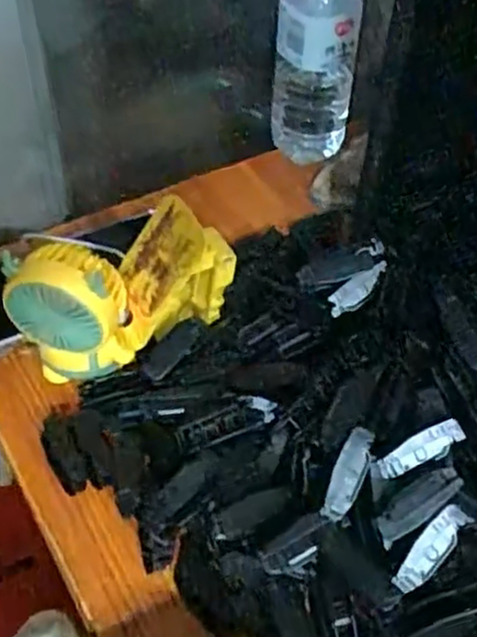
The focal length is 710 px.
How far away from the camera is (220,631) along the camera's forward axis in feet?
1.27

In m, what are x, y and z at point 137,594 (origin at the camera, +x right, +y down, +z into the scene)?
(-0.052, 0.145, 0.399)

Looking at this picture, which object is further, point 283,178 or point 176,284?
point 283,178

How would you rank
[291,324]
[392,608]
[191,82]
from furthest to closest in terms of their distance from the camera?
[191,82] > [291,324] > [392,608]

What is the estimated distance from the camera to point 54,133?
1.02m

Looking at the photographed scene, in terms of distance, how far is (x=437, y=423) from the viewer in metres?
0.38

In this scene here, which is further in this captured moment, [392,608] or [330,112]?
[330,112]

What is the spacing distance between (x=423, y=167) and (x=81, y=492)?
305 mm

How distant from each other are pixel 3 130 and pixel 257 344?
2.330 feet

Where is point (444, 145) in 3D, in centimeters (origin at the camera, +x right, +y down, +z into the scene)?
(14.2, -11.9, 46.9)

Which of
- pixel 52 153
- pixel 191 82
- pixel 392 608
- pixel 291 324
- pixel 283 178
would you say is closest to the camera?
pixel 392 608

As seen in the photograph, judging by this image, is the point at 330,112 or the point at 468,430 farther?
the point at 330,112

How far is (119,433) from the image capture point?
442 millimetres

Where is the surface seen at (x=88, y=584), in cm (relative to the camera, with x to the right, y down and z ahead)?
(-7.9, 14.1, 40.6)

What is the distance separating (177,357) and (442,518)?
0.627 feet

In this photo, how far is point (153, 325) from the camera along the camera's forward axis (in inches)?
17.94

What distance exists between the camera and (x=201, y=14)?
764mm

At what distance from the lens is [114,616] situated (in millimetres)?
394

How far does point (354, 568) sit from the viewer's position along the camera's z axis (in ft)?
1.22

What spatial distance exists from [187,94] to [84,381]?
1.734 feet

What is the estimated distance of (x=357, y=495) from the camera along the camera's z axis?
37.4 centimetres

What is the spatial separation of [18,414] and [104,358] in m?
0.07

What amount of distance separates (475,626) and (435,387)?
11.9 centimetres
